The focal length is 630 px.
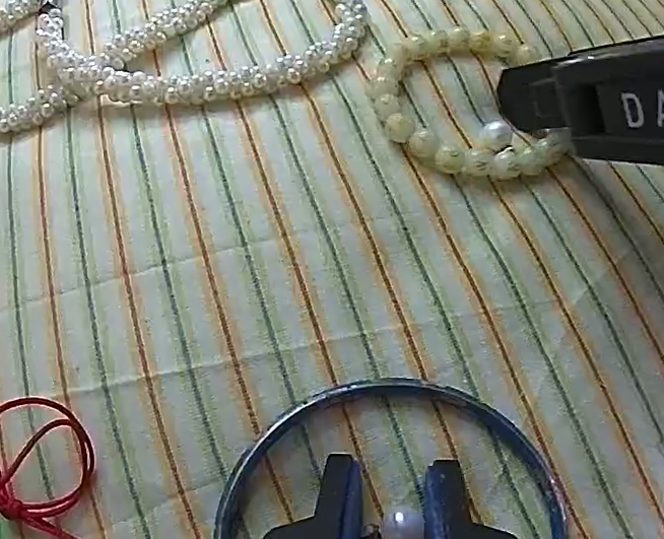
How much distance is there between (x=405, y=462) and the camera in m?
0.119

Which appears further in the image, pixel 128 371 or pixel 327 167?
pixel 327 167

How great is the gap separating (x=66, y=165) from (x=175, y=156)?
0.097 ft

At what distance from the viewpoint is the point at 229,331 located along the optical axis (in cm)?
13.1

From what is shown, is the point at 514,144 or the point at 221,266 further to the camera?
the point at 514,144

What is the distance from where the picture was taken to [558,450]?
122 millimetres

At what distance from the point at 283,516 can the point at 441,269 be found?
65mm

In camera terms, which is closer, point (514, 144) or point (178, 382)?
point (178, 382)

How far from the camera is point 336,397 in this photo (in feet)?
0.408

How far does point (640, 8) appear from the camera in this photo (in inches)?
7.82

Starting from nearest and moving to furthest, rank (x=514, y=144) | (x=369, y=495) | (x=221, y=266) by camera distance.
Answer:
1. (x=369, y=495)
2. (x=221, y=266)
3. (x=514, y=144)

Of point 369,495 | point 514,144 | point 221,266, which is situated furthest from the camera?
point 514,144

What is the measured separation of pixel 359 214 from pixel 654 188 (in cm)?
8.3

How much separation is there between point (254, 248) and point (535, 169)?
0.245 ft

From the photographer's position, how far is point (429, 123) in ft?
0.533

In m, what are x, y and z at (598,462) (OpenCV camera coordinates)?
(0.057, 0.041, 0.120)

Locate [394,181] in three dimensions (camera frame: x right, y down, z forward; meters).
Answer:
(0.015, -0.022, 0.152)

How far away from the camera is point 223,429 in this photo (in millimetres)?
121

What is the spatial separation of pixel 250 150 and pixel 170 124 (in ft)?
0.079

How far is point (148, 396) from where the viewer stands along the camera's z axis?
124 mm

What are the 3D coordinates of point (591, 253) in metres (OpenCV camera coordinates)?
(0.063, -0.005, 0.145)

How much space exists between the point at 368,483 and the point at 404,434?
0.013 metres

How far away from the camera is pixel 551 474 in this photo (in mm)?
118
